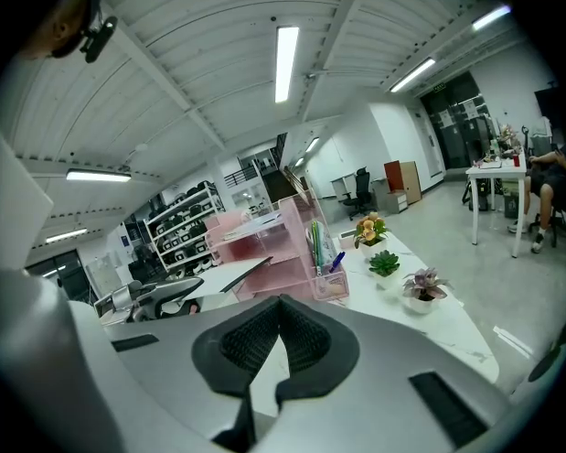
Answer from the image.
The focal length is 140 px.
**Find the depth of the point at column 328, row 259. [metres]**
0.386 metres

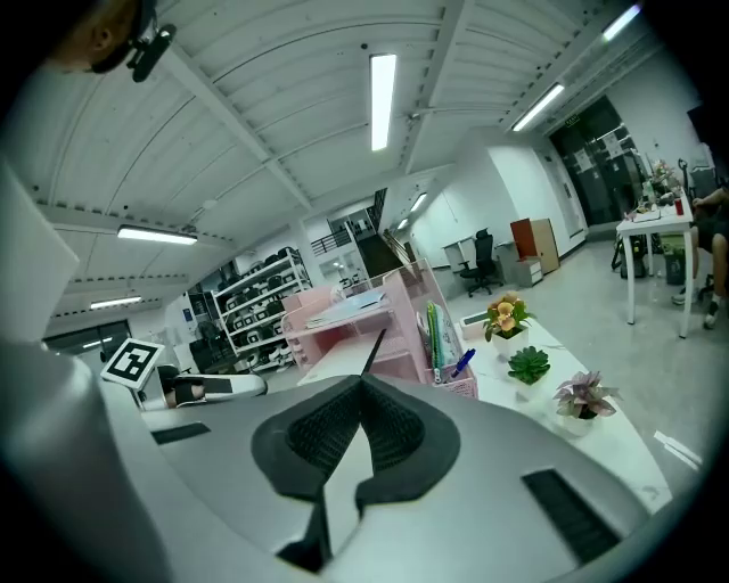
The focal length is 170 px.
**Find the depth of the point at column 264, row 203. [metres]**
2.595 metres

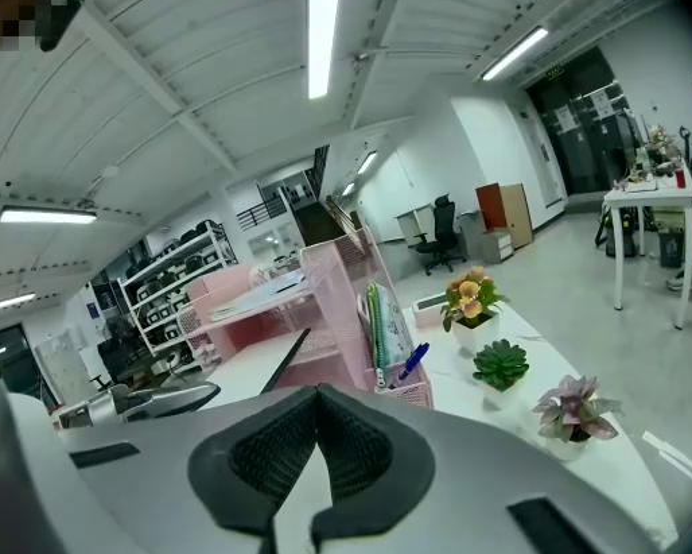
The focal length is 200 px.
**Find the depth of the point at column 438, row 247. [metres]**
3.056 metres

